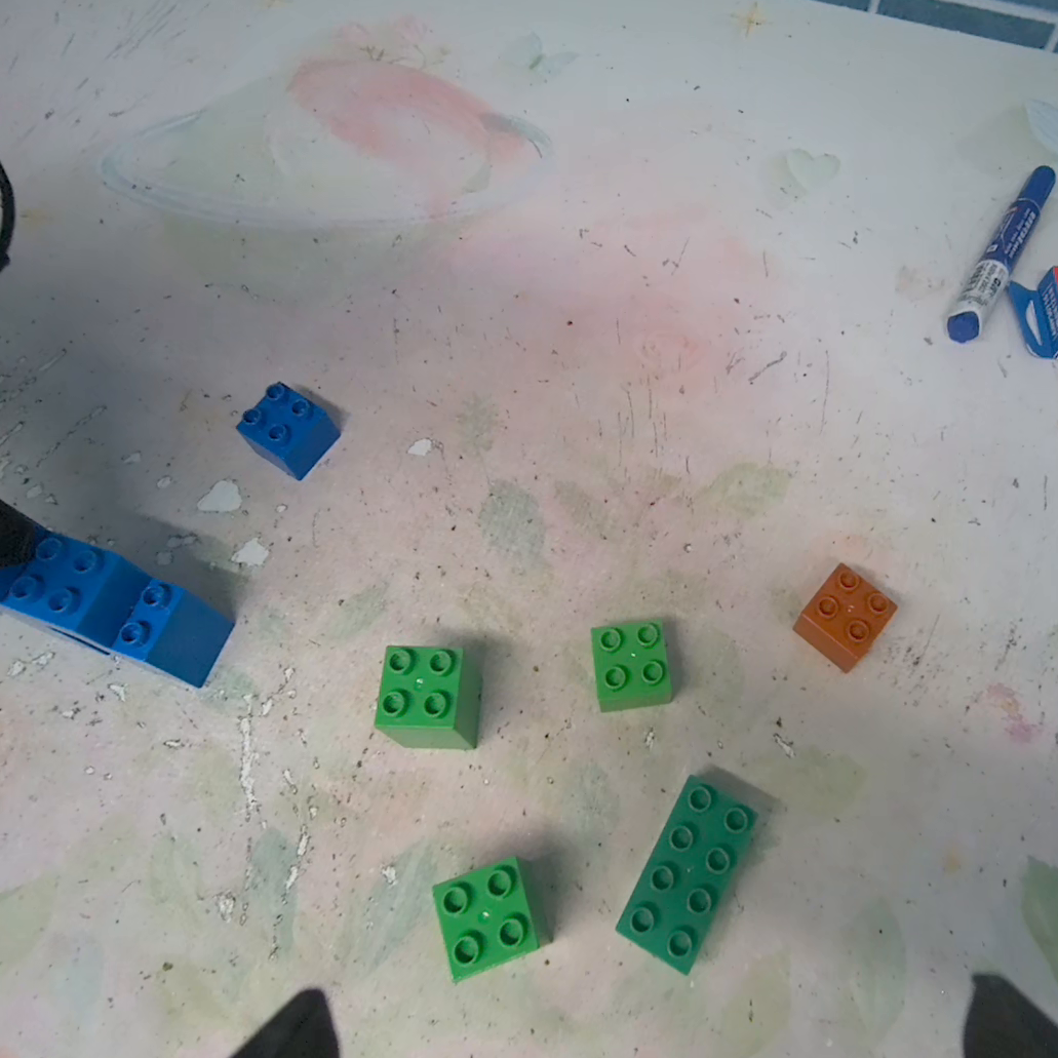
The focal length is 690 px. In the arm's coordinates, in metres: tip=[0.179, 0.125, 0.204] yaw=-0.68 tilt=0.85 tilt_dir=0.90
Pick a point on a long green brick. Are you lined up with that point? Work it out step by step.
Long green brick: pixel (687, 876)
Where the gripper would land if lowered straight down: (643, 948)
Offset right in the image ≈ 0.017 m
Offset up in the image ≈ 0.024 m
Image right, in the arm's axes = (cos(yaw), sin(yaw)) = (cos(-0.68), sin(-0.68)) = (0.778, -0.629)
Image up, in the arm's axes = (-sin(yaw), cos(yaw)) = (0.629, 0.778)
Move = offset right · image right + offset up · image up = 0.017 · (0.778, -0.629) + 0.024 · (0.629, 0.778) = (0.028, 0.008) m
Target = tip + move = (0.179, 0.125) + (0.028, 0.008) = (0.207, 0.133) m
Length of the move = √(0.028² + 0.008²) = 0.029 m
Lined up (within 0.02 m)? 0.029 ≥ 0.02, so no
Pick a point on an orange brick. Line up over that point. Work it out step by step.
Orange brick: pixel (848, 614)
Where the gripper would land if lowered straight down: (643, 948)
Offset right in the image ≈ 0.089 m
Offset up in the image ≈ 0.125 m
Image right, in the arm's axes = (cos(yaw), sin(yaw)) = (cos(-0.68), sin(-0.68)) = (0.778, -0.629)
Image up, in the arm's axes = (-sin(yaw), cos(yaw)) = (0.629, 0.778)
Move = offset right · image right + offset up · image up = 0.089 · (0.778, -0.629) + 0.125 · (0.629, 0.778) = (0.148, 0.041) m
Target = tip + move = (0.179, 0.125) + (0.148, 0.041) = (0.327, 0.166) m
Length of the move = √(0.148² + 0.041²) = 0.154 m
Lined up to begin with (within 0.02 m)? 0.154 ≥ 0.02, so no
